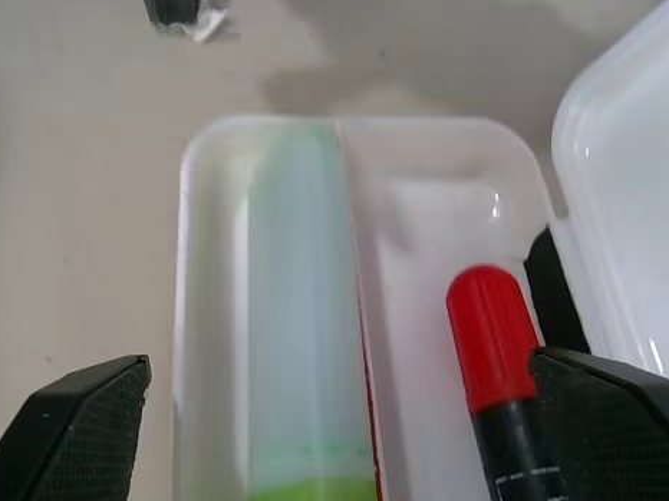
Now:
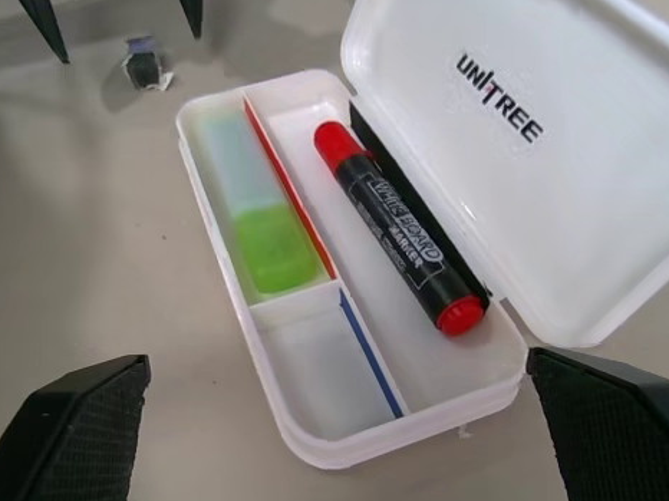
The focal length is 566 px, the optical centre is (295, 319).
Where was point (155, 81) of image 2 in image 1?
[189, 19]
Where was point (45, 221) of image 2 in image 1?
out of view
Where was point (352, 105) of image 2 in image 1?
[549, 234]
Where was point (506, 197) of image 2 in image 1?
out of view
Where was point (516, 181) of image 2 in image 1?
out of view
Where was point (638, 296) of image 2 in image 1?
out of view
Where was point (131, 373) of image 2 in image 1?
on the gripper
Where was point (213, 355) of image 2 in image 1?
out of view
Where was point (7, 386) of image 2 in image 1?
out of view
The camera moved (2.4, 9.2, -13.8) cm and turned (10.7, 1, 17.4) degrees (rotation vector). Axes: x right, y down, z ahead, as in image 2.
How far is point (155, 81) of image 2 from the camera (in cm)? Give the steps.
In image 1: (189, 19)
Lens distortion: small
Corrected for the turn = (189, 19) rotated by (-10.7, -1, -17.4) degrees = (122, 184)
Disparity in y = 184 − 81 = 103 px
Pixels from centre = 184 − 319 = -135 px
Depth = (focal length × move down − pixels from centre × move ahead) ÷ disparity = (566 × 9.2 − (-135) × (-13.8)) ÷ 103 = (5207.2 − 1863) ÷ 103 = 3344.2 ÷ 103 = 32.5 cm
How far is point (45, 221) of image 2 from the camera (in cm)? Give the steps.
In image 1: out of view, so can't triangulate
Depth by eye ≈ 26.8 cm
